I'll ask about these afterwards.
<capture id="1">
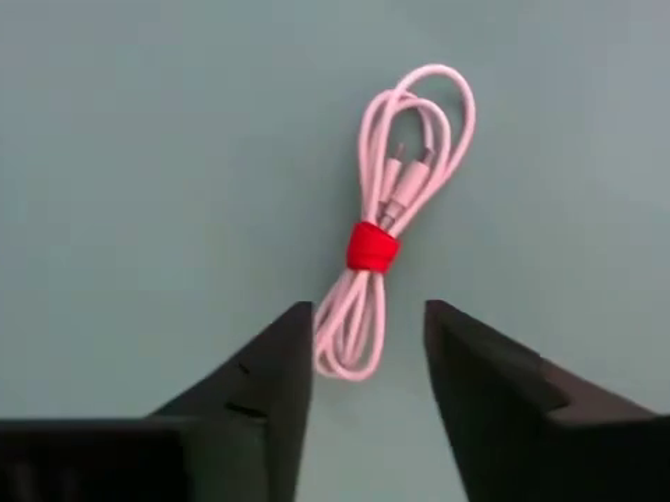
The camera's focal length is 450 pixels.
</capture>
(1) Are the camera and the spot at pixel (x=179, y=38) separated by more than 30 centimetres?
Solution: nope
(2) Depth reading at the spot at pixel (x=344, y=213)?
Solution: approx. 19.4 centimetres
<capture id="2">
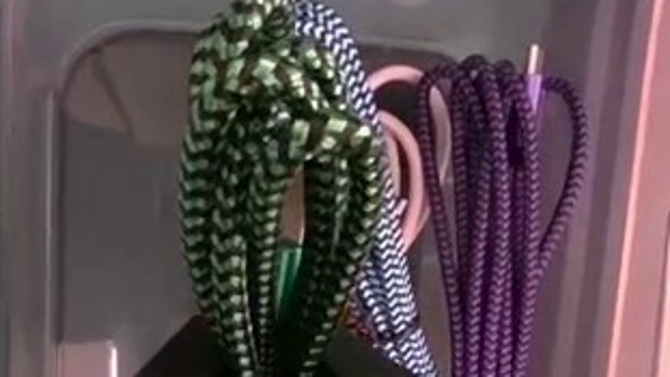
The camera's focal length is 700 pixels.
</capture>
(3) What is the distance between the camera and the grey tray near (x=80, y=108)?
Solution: approx. 16.4 centimetres
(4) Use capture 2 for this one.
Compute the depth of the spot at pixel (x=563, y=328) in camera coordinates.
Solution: approx. 20.6 centimetres
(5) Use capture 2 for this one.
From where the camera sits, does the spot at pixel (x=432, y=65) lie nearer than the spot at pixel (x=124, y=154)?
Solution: nope
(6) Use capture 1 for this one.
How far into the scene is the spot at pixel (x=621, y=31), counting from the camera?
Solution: approx. 18.2 centimetres
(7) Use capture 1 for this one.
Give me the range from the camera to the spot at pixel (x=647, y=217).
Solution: approx. 18.4 centimetres
